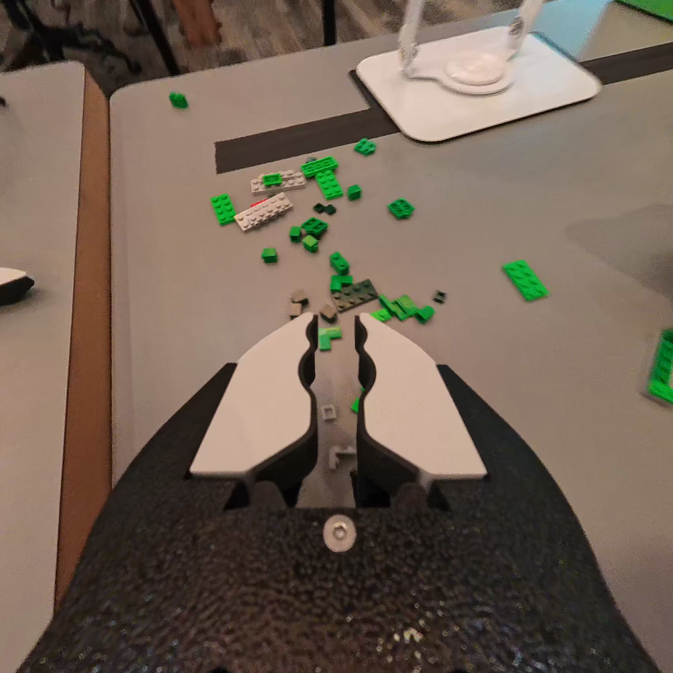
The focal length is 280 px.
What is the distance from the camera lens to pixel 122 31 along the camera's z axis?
1.820 m

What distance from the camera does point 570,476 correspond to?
0.521 feet

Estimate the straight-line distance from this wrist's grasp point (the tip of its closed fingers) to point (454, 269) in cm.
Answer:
12.5

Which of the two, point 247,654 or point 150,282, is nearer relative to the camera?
point 247,654

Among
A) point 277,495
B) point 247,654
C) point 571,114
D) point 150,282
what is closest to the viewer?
point 247,654

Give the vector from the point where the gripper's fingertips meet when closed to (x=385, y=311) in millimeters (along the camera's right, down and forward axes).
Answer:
(34, -9, 54)

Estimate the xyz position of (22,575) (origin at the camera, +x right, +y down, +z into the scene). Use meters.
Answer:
(-0.136, 0.103, 0.122)

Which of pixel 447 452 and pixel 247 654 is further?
pixel 447 452

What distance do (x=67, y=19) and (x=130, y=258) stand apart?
3158 millimetres

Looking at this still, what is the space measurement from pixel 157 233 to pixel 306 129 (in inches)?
7.20

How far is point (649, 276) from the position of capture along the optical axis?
21.0cm

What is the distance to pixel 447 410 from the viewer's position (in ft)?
0.257

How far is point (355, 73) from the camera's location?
1.087ft

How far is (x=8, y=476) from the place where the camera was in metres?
0.138

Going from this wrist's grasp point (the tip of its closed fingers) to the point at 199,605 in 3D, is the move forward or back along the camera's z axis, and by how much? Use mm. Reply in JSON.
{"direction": "back", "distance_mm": 103}

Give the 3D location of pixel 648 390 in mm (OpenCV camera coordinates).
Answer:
(193, 34, 175)

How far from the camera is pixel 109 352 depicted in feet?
0.634

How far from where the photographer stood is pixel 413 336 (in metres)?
0.195

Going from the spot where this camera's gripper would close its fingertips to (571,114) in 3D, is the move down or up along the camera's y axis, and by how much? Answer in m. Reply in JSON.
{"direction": "up", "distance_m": 0.219}

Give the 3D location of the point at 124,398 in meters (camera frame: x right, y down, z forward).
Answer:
(-0.137, 0.040, 0.182)

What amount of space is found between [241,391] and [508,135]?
1.153ft

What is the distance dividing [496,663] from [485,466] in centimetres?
3.3

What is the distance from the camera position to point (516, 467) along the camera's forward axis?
64 mm

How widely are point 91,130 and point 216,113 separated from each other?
118mm

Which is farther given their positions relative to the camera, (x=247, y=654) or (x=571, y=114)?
(x=571, y=114)

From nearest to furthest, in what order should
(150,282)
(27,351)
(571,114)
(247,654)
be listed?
(247,654) < (27,351) < (150,282) < (571,114)

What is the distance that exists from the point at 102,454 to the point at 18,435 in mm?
38
